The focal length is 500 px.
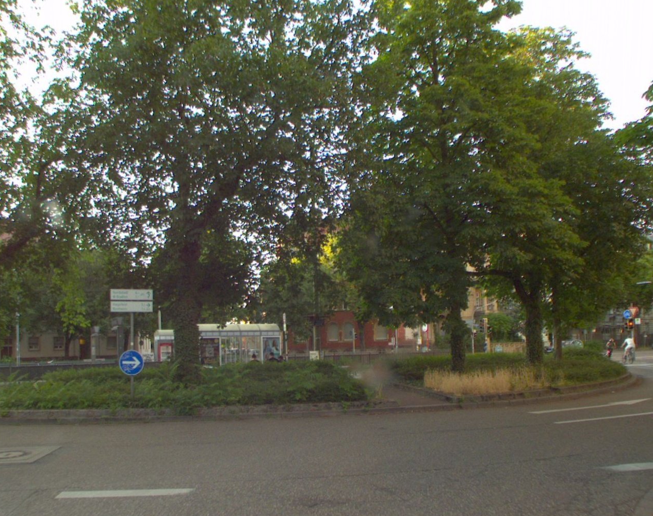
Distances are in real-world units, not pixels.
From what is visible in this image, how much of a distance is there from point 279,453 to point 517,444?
360 centimetres

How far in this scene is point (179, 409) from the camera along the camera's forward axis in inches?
420

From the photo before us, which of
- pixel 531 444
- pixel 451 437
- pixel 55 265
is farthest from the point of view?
pixel 55 265

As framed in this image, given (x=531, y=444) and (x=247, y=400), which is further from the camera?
(x=247, y=400)

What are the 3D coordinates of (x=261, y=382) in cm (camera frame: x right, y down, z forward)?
(-175, 323, 1285)

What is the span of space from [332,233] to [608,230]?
34.7 feet

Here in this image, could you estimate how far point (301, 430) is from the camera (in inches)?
351

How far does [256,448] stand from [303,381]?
178 inches

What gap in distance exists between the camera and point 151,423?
33.2 feet

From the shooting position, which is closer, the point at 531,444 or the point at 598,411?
the point at 531,444

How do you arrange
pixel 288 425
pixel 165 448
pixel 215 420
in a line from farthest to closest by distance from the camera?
1. pixel 215 420
2. pixel 288 425
3. pixel 165 448

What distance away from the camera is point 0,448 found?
23.3 ft

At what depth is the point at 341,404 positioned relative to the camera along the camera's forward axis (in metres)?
11.7

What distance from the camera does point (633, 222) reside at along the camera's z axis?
2093 centimetres

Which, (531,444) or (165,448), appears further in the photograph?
(531,444)

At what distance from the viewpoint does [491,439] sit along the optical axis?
312 inches

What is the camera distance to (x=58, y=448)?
713cm

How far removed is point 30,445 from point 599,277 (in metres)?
22.0

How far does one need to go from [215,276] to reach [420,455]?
8766 mm

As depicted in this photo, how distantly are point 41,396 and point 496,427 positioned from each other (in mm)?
9857

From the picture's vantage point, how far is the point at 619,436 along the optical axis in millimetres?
8390

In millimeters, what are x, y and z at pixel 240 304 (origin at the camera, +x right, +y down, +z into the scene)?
(-3048, 1572, 17108)

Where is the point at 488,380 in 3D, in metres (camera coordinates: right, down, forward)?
(4.25, 3.29, 13.94)
